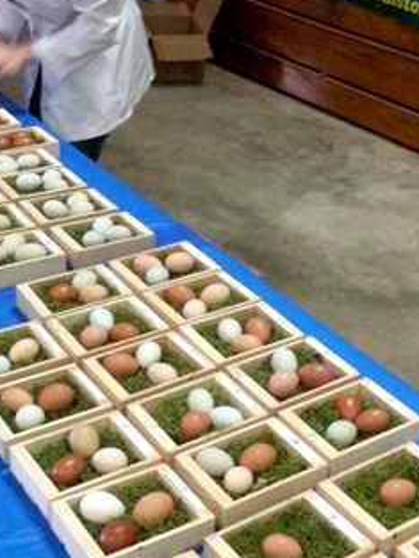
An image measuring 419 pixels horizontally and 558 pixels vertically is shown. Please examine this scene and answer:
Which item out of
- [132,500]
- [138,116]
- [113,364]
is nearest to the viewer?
[132,500]

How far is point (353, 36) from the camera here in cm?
513

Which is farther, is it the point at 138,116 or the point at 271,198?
the point at 138,116

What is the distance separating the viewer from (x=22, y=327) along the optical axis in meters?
1.70

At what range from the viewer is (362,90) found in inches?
204

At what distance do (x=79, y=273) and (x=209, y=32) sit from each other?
4.62m

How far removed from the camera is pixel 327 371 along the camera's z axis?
1.61 meters

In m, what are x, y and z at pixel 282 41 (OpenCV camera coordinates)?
(0.45, -1.47, 5.63)

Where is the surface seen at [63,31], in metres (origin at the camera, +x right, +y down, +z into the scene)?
(-0.42, -0.71, 2.58)

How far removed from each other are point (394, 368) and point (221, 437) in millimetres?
1763

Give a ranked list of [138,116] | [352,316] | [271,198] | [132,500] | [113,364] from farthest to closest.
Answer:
[138,116] > [271,198] > [352,316] > [113,364] > [132,500]

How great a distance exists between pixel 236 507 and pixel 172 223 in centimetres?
103

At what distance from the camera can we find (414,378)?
304 centimetres

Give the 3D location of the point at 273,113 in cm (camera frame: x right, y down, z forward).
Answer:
(39, -100, 544)

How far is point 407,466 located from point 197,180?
3.15m

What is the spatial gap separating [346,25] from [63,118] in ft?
9.48

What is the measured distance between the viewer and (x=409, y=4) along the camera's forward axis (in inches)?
185

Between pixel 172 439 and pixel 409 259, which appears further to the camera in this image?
pixel 409 259

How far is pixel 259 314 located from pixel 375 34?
11.8 ft

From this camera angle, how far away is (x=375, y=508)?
1.34 m

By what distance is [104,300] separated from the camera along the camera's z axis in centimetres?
180

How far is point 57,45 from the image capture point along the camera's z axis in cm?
257

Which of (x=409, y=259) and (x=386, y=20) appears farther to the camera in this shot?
(x=386, y=20)
